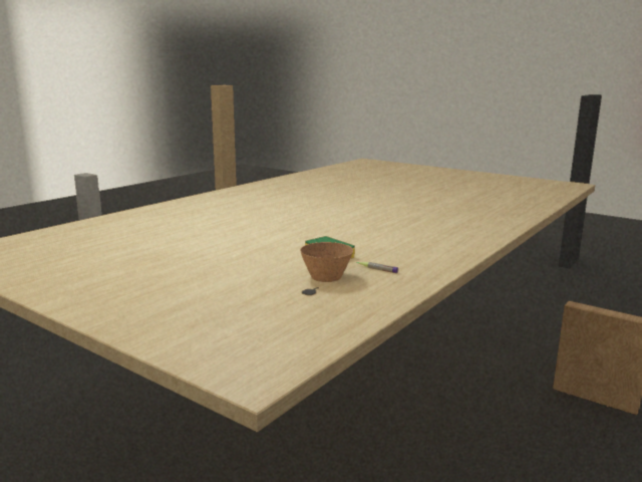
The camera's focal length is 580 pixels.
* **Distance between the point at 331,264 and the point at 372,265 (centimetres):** 14.4
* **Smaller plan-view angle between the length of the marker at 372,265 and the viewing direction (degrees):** 59
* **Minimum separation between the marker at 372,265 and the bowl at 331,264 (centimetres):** 6.3
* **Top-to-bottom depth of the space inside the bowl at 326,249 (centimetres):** 5.8
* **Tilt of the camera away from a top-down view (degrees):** 73
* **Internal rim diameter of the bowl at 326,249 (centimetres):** 11.3
